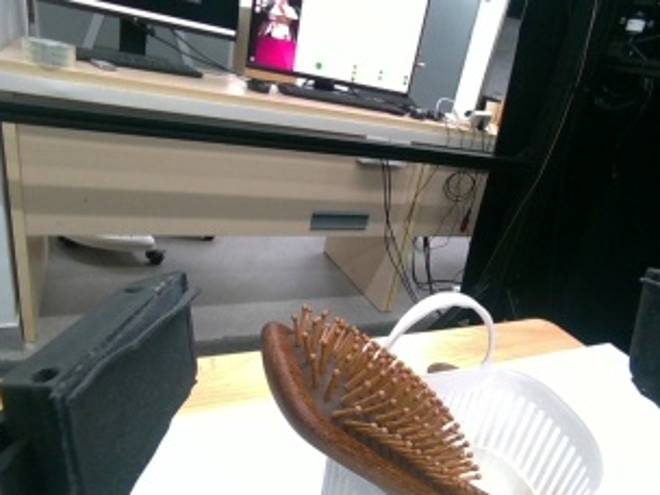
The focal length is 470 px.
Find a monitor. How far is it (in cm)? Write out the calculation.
Location: (331, 42)
Opposite edges: (248, 46), (417, 46)
Span in the image = 417 - 248 = 169 px
Real span ≈ 61.1 cm
Depth = focal length · real span / span in the image = 470 · 61.1 / 169 = 169.9 cm
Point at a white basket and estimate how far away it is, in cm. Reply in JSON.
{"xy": [537, 452], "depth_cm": 31.6}
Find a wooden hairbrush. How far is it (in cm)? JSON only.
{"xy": [359, 404], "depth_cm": 18.4}
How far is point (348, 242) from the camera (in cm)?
203.9
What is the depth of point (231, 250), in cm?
205.5
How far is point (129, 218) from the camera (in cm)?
129.4
